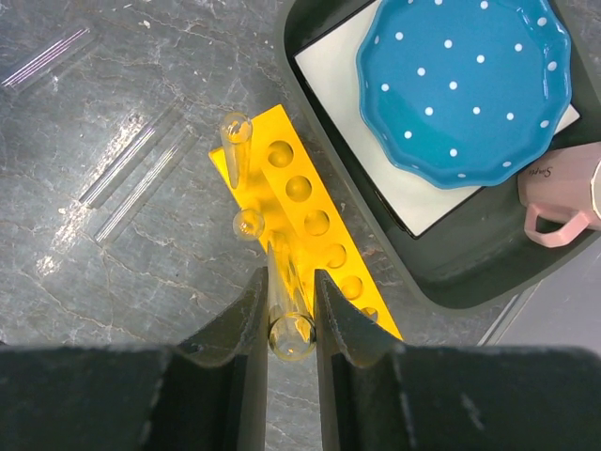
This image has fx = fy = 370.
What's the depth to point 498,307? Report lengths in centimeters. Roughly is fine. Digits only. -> 43
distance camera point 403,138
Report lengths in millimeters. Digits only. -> 343
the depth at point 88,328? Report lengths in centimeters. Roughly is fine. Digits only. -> 38
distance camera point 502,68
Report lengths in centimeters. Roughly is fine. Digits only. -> 34
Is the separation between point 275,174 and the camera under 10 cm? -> No
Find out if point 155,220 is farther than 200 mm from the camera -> Yes
